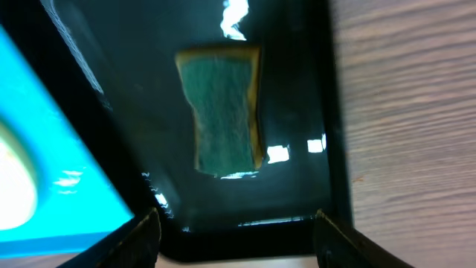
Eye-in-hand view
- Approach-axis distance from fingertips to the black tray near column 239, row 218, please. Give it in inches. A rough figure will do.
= 5
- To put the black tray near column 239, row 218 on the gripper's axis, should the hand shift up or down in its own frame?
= down
